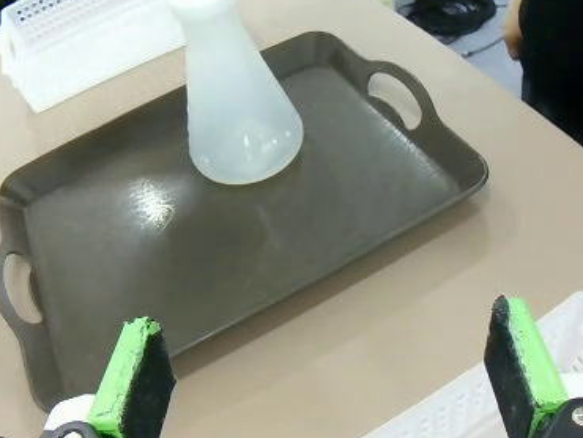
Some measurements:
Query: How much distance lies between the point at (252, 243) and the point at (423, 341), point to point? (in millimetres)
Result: Somewhere around 157 mm.
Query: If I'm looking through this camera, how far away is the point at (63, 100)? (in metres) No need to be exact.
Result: It's 0.65 m away.
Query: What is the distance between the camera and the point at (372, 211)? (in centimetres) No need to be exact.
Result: About 45 cm.
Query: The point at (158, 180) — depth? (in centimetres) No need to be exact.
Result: It's roughly 52 cm from the lens.
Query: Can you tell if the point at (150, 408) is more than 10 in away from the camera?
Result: no
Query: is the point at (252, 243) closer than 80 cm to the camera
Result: yes
